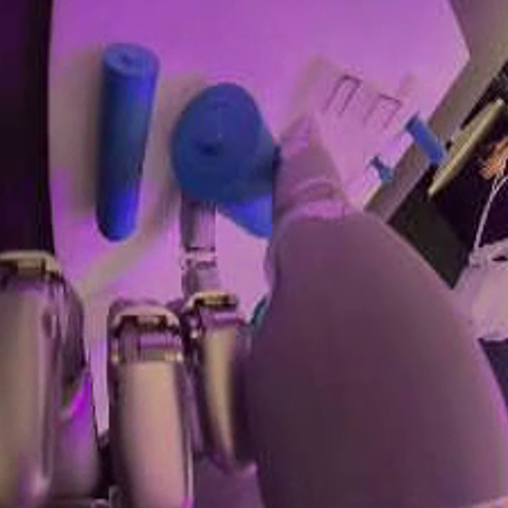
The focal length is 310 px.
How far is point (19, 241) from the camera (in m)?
0.086
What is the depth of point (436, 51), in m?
0.200
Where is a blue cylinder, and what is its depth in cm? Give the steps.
Position in the image: (125, 139)
Opposite edges: (115, 241), (132, 47)
Size in the image = √((132 − 115)² + (241 − 47)²) = 195 px
Real size ≈ 4.9 cm
Depth = focal length × real size ÷ size in the image = 310 × 4.9 ÷ 195 = 7.8 cm
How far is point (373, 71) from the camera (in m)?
0.161
